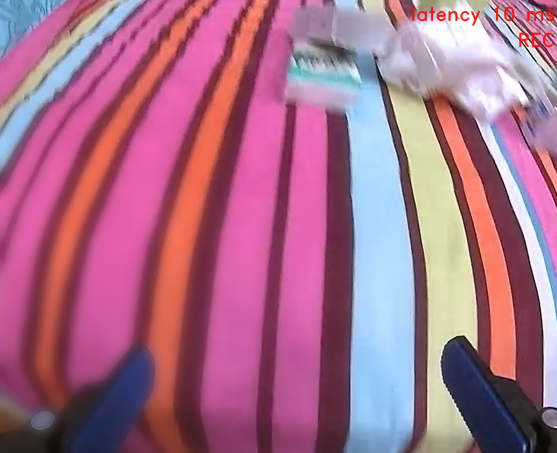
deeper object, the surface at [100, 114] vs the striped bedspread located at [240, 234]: The surface at [100, 114]
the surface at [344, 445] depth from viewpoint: 14.0 cm
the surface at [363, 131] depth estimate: 22.7 cm
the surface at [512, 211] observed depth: 19.9 cm
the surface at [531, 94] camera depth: 26.8 cm
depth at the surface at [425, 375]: 14.7 cm
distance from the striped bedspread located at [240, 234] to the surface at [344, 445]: 11.6 cm
